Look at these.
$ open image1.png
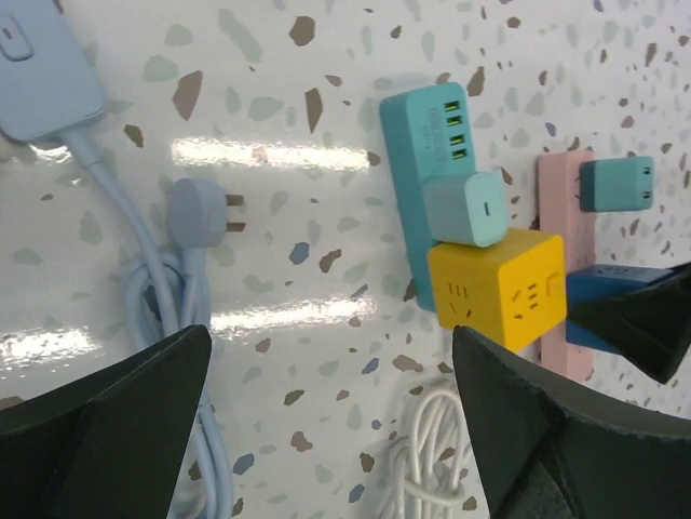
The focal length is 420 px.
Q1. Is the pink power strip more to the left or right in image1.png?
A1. Right.

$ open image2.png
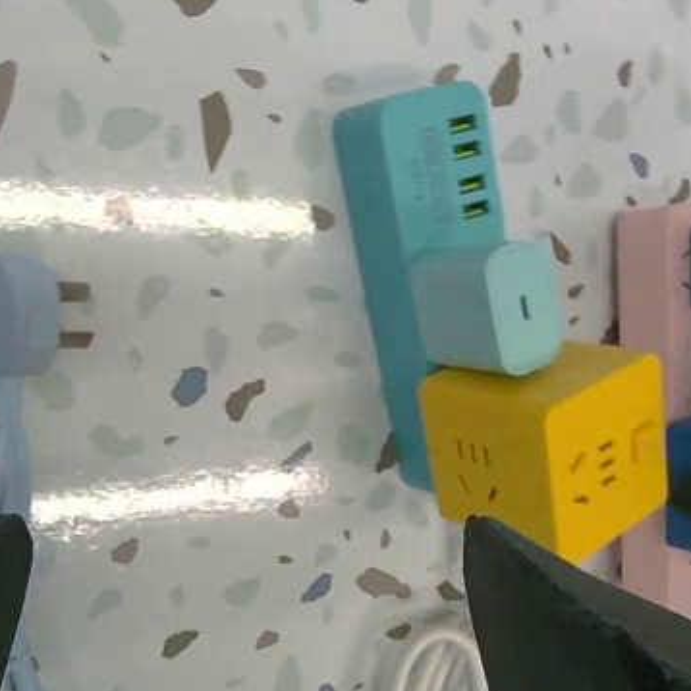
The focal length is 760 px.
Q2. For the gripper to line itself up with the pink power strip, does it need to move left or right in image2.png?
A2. Right.

